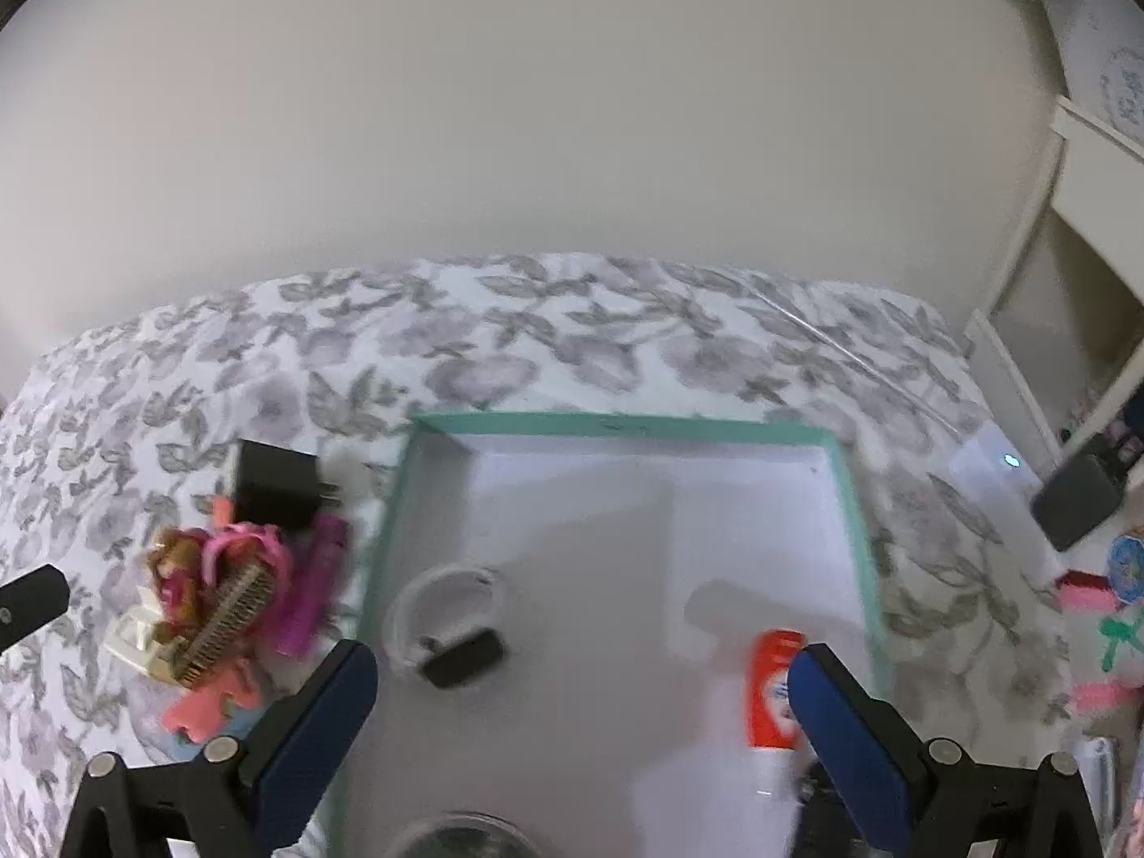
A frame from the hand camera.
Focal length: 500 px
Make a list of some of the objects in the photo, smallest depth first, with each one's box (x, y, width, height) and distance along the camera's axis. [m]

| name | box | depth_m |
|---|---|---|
| red and white bottle | [746, 629, 61, 167] | 0.176 |
| black plastic part | [419, 628, 88, 61] | 0.195 |
| pink hair tie | [202, 523, 90, 73] | 0.215 |
| purple marker | [271, 513, 78, 145] | 0.217 |
| black plastic part | [232, 440, 92, 89] | 0.227 |

